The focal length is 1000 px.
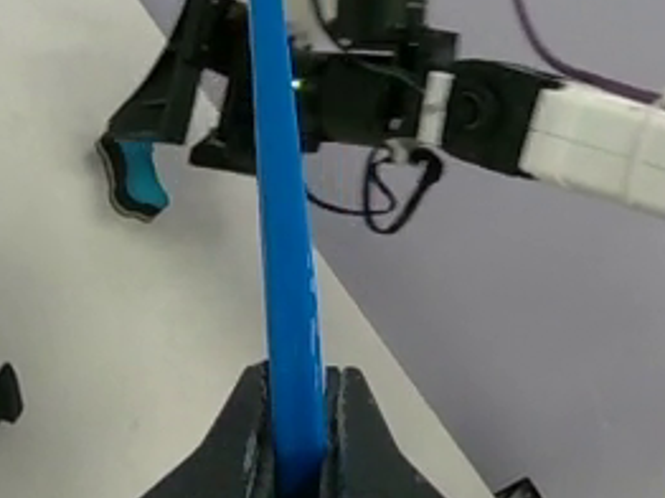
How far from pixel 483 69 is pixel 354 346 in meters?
0.362

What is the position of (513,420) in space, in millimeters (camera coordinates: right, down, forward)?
(168, 158, 916)

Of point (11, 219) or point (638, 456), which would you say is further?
point (638, 456)

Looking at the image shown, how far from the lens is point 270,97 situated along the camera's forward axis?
145 mm

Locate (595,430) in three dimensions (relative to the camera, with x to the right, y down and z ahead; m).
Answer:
(0.236, 0.163, 0.886)

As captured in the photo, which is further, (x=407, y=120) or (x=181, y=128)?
(x=181, y=128)

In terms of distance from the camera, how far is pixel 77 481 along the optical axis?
1.803 ft

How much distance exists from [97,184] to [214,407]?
0.593ft

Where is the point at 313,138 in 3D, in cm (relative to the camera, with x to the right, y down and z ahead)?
(-1.1, -6.8, 62.2)

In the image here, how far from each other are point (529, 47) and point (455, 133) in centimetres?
31.6

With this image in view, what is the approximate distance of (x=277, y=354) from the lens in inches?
4.52

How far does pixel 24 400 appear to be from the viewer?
554 mm

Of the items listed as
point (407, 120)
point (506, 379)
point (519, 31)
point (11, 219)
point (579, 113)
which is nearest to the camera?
point (579, 113)

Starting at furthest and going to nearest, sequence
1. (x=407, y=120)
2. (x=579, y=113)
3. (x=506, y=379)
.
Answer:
(x=506, y=379), (x=407, y=120), (x=579, y=113)

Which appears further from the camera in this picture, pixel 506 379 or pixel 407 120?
pixel 506 379

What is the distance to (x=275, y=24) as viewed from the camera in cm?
16.2

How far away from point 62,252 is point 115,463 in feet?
0.485

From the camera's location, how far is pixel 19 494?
1.692 feet

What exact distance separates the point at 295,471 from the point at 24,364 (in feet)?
1.629

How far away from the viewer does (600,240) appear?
84.8cm

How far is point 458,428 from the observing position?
0.940m

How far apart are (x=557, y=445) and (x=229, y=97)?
0.465 meters

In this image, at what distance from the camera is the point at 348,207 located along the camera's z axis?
36.77 inches
